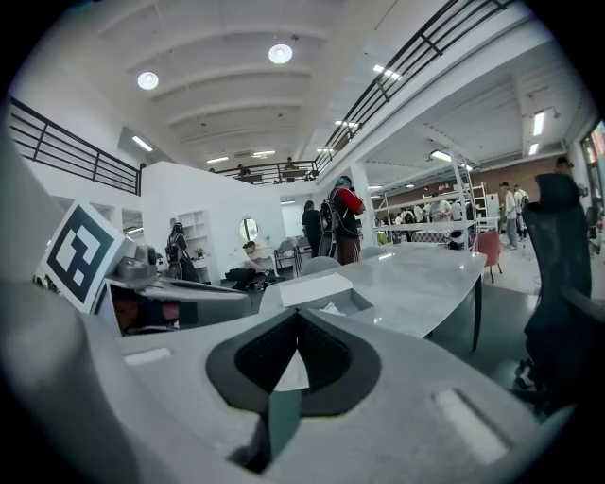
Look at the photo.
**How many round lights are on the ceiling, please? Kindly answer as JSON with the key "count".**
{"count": 2}

**Could you figure out which of the point at (338,128) and the point at (181,144) is farther away?**
the point at (181,144)

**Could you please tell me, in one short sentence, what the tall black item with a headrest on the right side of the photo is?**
It is an office chair.

**Camera distance of the box located at (352,301)? I need it in metres.**
roughly 0.45 metres

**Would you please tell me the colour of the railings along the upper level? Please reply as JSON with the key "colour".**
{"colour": "black"}

